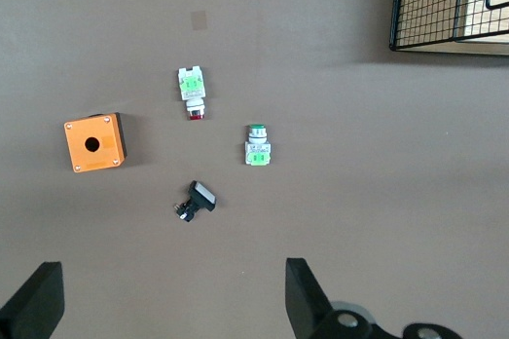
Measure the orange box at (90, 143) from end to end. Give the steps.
Real span ≈ 7.9 cm
Opposite edges: (69, 148), (123, 137)
Apparent span = √((123 - 69)² + (148 - 137)²) = 55 px
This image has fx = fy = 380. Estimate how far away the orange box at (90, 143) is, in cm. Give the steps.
Depth = focal length × real span / apparent span = 380 × 7.9 / 55 = 54.6 cm
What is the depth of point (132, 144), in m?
0.62
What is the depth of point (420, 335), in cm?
9.6
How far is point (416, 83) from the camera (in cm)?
62.1
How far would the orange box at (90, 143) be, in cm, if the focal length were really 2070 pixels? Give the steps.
Depth = focal length × real span / apparent span = 2070 × 7.9 / 55 = 297.3 cm
